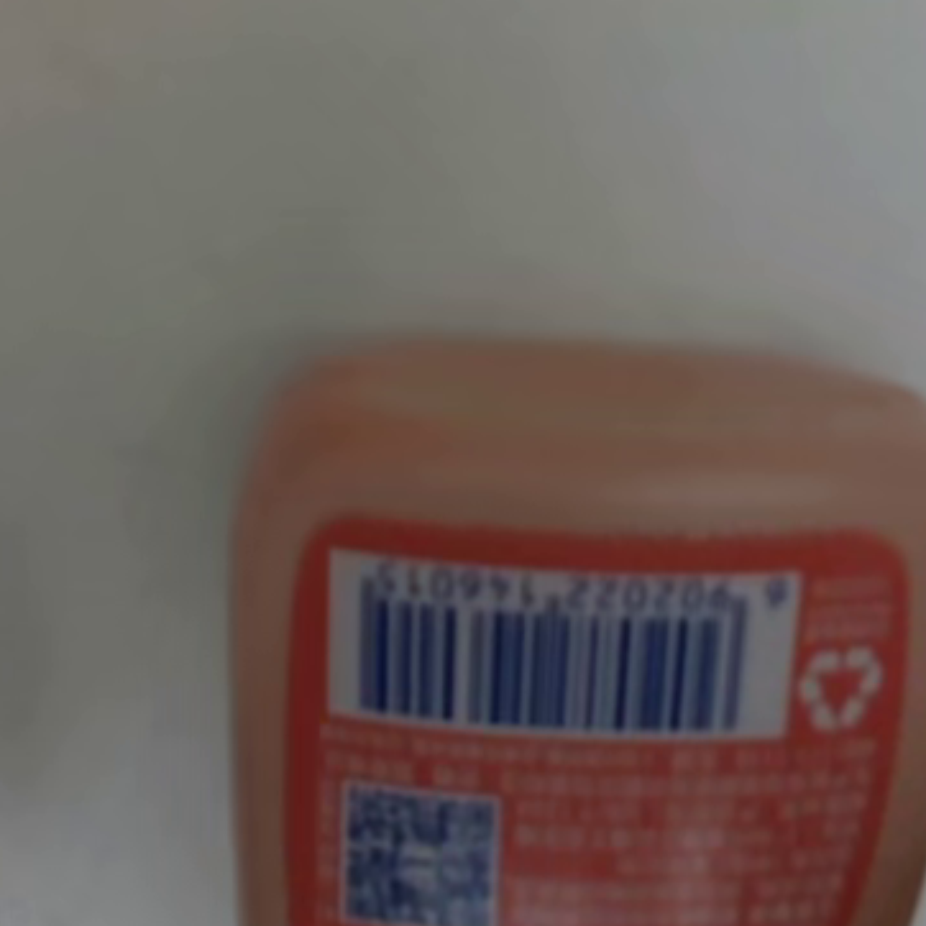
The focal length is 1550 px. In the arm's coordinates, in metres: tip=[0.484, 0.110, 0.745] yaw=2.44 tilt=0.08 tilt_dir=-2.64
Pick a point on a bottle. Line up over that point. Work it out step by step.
Bottle: at (610, 709)
Where the gripper would land: (498, 866)
Error right in the picture ≈ 0.006 m
Error up in the picture ≈ 0.022 m
Picture right, in the arm's axes = (cos(yaw), sin(yaw)) = (cos(2.44), sin(2.44)) = (-0.764, 0.645)
Picture up, in the arm's axes = (-sin(yaw), cos(yaw)) = (-0.645, -0.764)
Move = error right × picture right + error up × picture up = 0.006 × (-0.764, 0.645) + 0.022 × (-0.645, -0.764) = (-0.019, -0.013) m
Goal = tip + move = (0.484, 0.110) + (-0.019, -0.013) = (0.465, 0.097) m
Distance to move = √((-0.019)² + (-0.013)²) = 0.023 m
Lined up before the move (within 0.02 m)? 0.023 ≥ 0.02, so no
